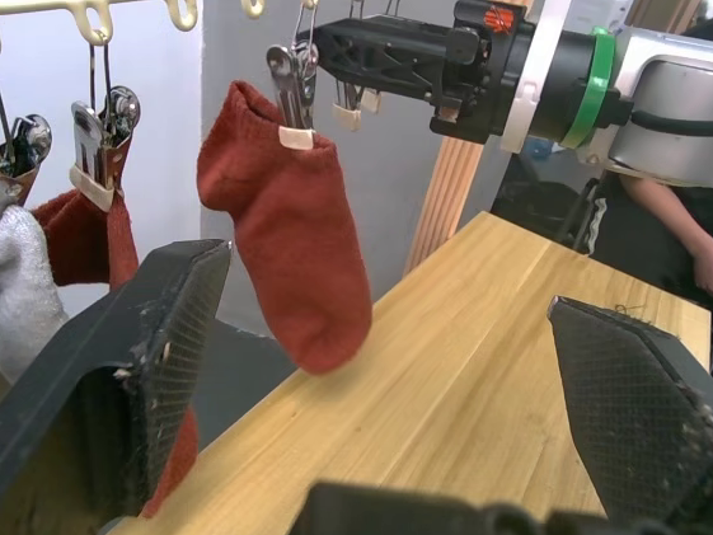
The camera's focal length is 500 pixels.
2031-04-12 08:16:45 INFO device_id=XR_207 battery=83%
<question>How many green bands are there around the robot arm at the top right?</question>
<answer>One</answer>
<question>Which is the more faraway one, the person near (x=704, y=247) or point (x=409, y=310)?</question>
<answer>the person near (x=704, y=247)</answer>
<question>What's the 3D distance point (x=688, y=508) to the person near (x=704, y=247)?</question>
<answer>109.9 centimetres</answer>
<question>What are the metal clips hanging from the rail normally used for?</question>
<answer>Holding up laundry to dry</answer>
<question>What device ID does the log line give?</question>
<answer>The device ID in the log line is XR_207.</answer>
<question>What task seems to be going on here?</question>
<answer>Hanging up or taking down socks</answer>
